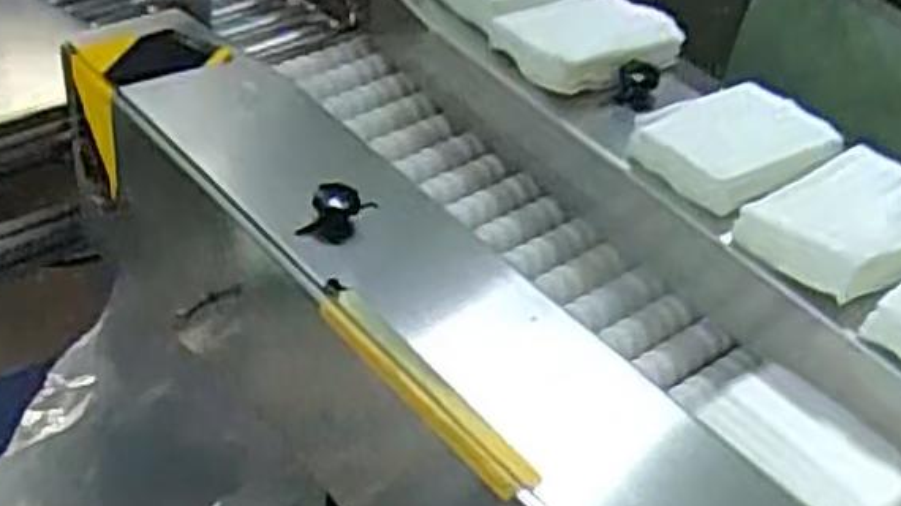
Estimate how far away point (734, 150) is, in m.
0.61
